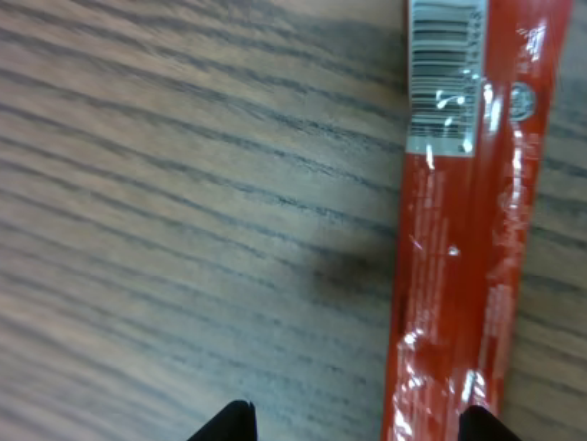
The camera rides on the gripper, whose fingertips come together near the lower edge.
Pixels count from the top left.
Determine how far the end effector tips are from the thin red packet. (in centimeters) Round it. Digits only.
9
